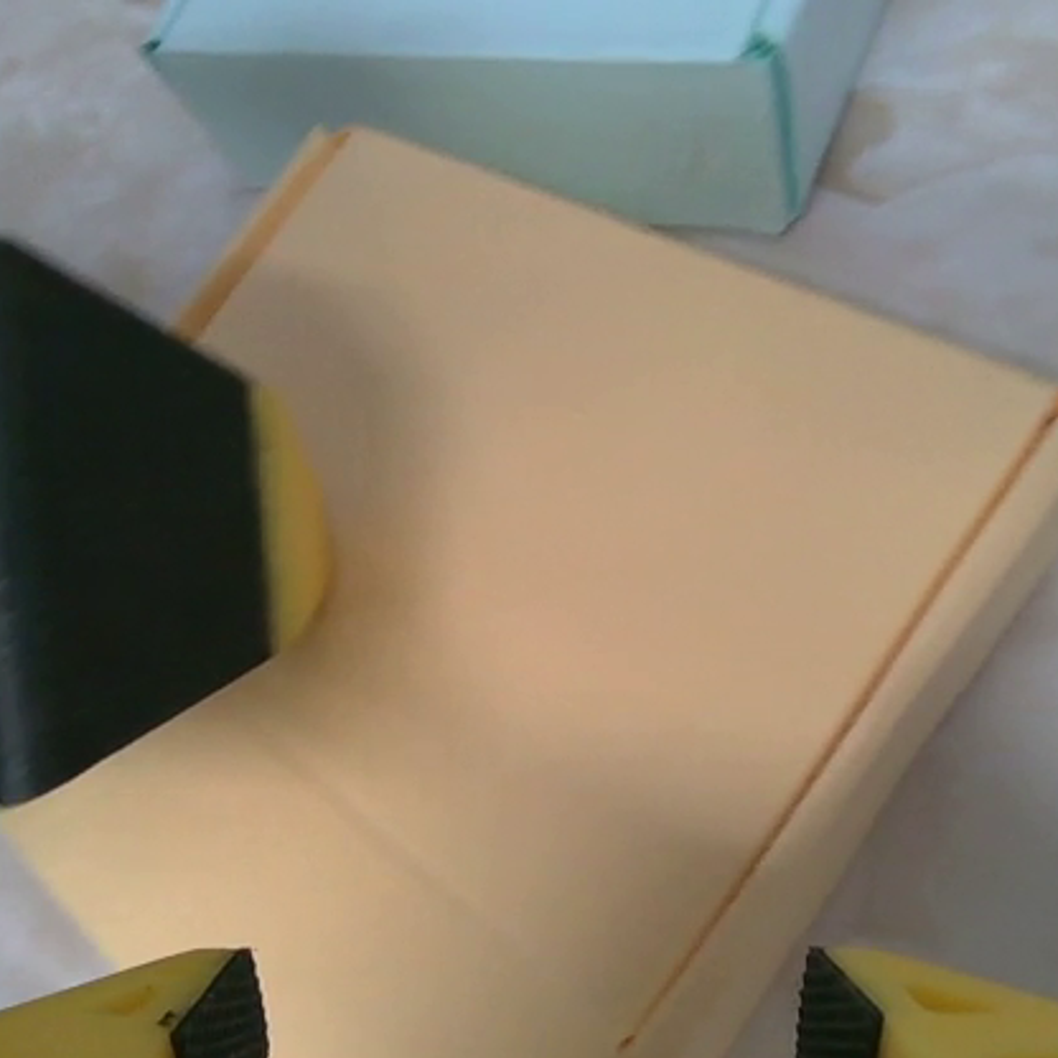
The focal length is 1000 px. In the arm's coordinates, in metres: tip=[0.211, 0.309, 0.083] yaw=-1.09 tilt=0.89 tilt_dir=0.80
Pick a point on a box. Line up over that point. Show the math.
Box: pixel (629, 560)
Where the gripper would land: (640, 1003)
Gap right in the picture ≈ 0.002 m
Gap up in the picture ≈ 0.060 m
Picture right, in the arm's axes = (cos(yaw), sin(yaw)) = (cos(-1.09), sin(-1.09)) = (0.462, -0.887)
Picture up, in the arm's axes = (-sin(yaw), cos(yaw)) = (0.887, 0.462)
Move = gap right × picture right + gap up × picture up = 0.002 × (0.462, -0.887) + 0.060 × (0.887, 0.462) = (0.054, 0.026) m
Goal = tip + move = (0.211, 0.309) + (0.054, 0.026) = (0.265, 0.335) m
Length of the move = √(0.054² + 0.026²) = 0.060 m
Already lined up (within 0.02 m)? 0.060 ≥ 0.02, so no
